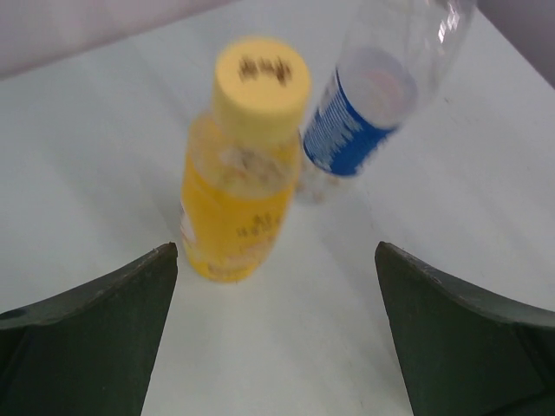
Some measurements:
[INFO] jaw tip to the label at (340, 139) distance (millimeters): 115
[INFO] the yellow bottle from gripper fingertips (millimeters): 51
